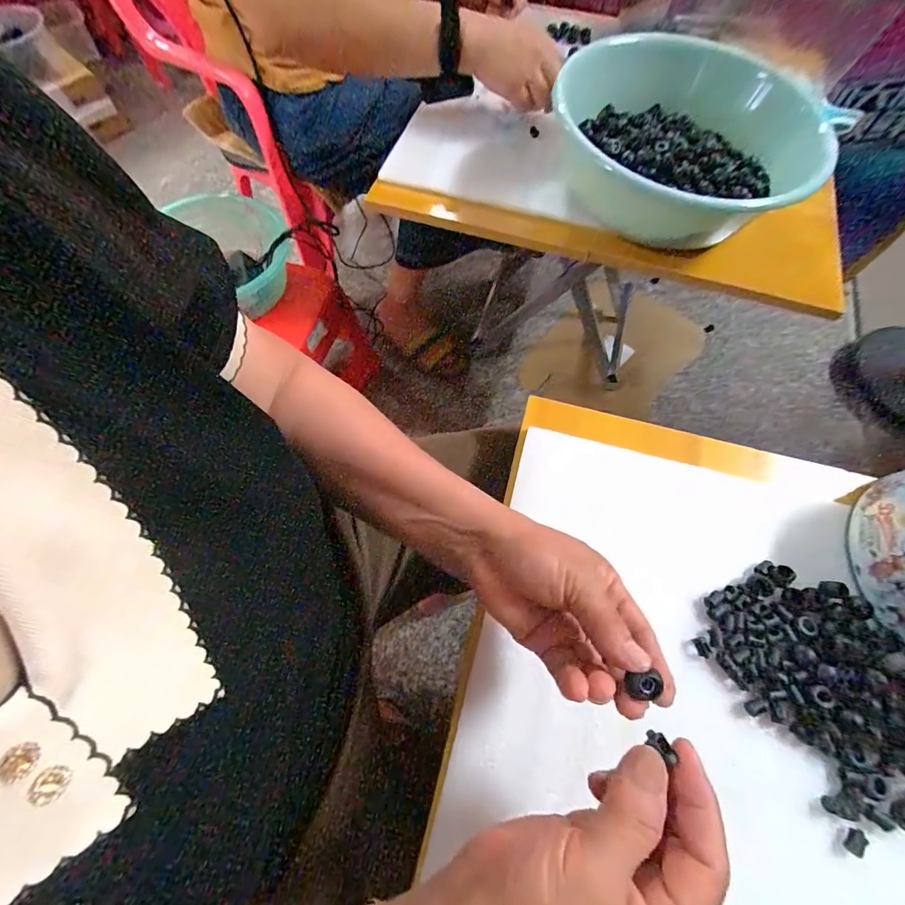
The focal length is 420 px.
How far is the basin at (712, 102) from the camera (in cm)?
52.0
